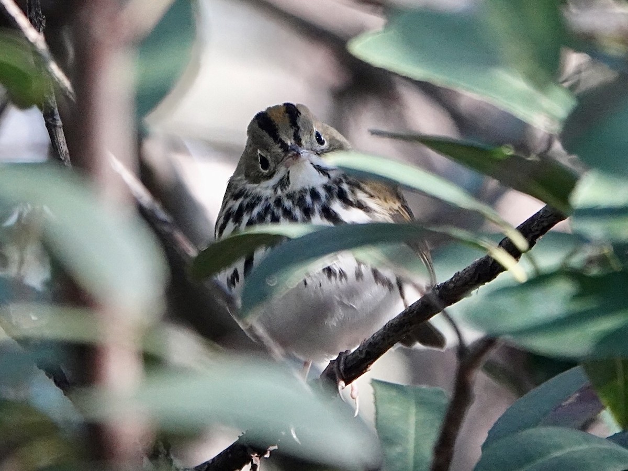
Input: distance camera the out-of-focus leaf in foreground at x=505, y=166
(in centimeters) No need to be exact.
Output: about 44 cm
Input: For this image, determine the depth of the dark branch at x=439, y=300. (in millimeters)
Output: about 494 mm
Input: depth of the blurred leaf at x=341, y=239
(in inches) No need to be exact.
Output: about 17 in
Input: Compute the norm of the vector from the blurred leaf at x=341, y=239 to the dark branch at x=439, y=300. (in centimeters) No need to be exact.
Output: about 7 cm
